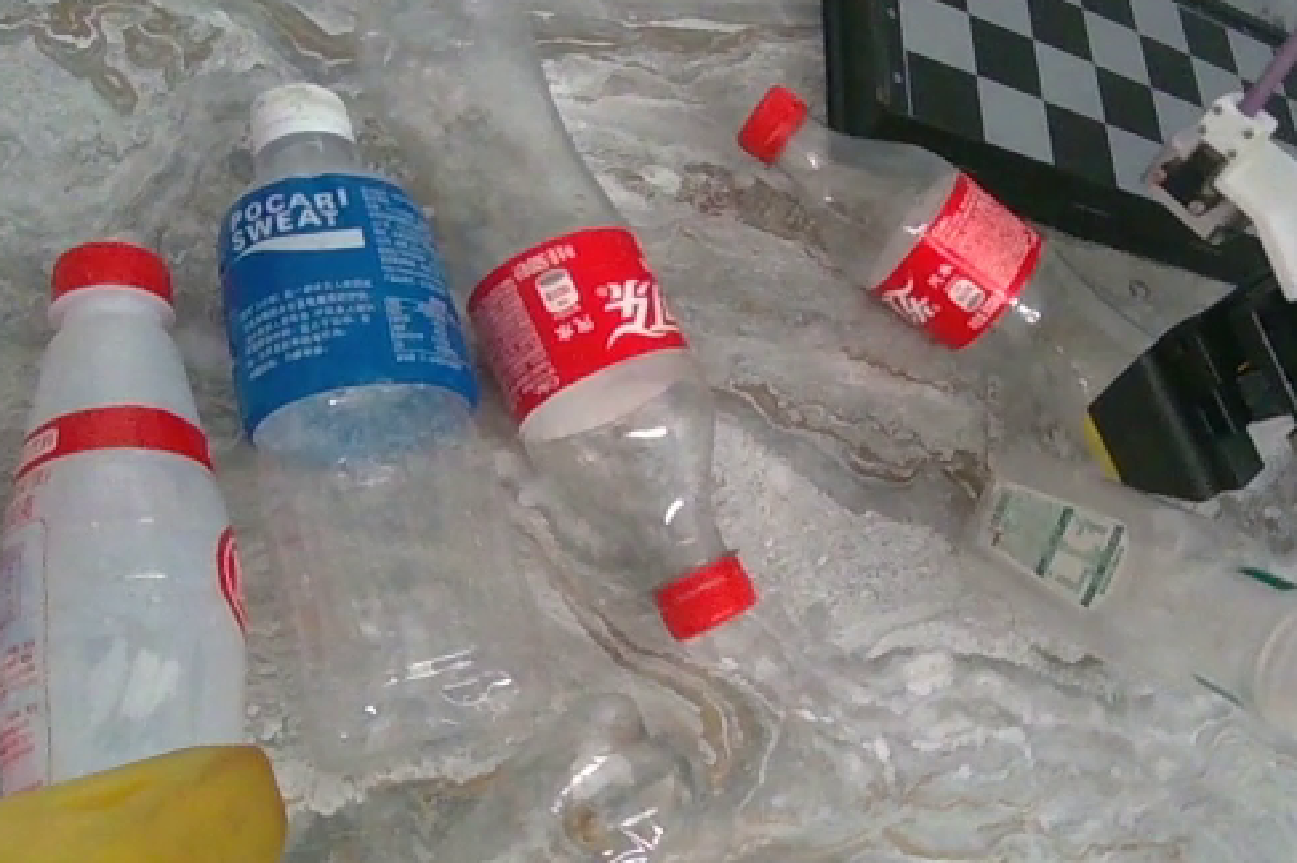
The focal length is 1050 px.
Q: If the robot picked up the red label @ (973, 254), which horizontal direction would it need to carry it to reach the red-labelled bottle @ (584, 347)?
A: left
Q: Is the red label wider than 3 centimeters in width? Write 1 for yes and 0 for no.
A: 1
